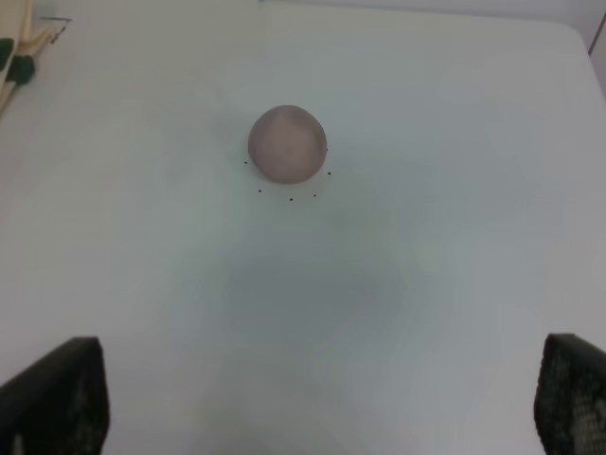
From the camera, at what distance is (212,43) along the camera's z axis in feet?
2.152

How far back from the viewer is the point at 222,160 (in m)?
0.531

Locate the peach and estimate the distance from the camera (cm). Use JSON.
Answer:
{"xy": [289, 142], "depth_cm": 46.6}

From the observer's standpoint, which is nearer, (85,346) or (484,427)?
(85,346)

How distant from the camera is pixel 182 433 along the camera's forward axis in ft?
1.207

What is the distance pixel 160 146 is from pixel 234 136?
0.070m

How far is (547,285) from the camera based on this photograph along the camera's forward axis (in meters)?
0.435

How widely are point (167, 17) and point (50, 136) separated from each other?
0.230 m

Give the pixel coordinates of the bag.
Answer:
(14,57)

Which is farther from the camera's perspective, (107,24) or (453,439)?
(107,24)

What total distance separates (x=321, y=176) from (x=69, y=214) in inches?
8.66

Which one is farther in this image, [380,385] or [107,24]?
[107,24]

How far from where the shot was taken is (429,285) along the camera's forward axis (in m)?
0.437

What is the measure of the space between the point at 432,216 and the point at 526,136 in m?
0.141

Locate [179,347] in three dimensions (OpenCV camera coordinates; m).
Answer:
(-0.086, 0.083, 0.407)

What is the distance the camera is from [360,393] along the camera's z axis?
1.254ft

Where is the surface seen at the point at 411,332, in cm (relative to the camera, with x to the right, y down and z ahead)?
(8.0, 7.3, 41.2)

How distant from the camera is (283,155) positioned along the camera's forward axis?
18.47 inches

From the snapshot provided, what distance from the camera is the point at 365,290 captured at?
0.435 m
